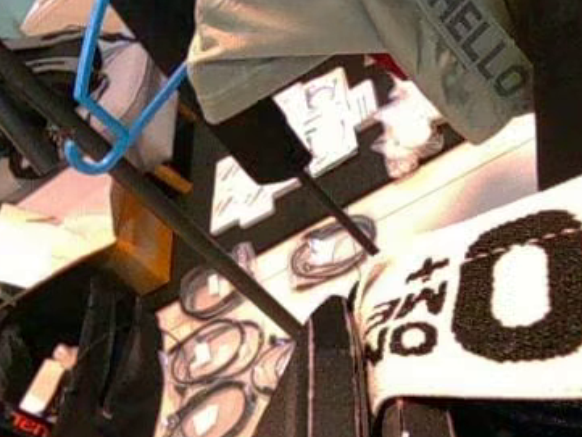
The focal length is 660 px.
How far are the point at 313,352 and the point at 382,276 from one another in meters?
0.018

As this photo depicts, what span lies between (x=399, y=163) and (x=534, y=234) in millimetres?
1265

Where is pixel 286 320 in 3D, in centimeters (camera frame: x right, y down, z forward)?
(-0.4, 9.7, 63.3)

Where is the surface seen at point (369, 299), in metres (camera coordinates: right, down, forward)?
(0.011, 0.011, 0.089)

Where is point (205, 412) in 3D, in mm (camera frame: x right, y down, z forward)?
(-163, 370, 1267)

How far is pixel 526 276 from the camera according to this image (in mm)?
73

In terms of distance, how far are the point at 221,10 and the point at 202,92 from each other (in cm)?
4.2

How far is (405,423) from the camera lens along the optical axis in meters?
0.071

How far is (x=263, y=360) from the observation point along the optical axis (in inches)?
49.51

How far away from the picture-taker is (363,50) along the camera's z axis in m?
0.389

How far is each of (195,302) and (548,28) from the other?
1218mm

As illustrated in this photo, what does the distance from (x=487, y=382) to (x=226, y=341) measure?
1.315 m

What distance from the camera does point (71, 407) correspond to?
119.3cm

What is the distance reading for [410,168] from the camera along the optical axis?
4.300ft

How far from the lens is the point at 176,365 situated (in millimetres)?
1392

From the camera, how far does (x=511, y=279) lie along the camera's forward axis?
0.074 meters

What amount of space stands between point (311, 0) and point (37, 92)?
204 mm

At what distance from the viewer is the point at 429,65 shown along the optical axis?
1.324 feet
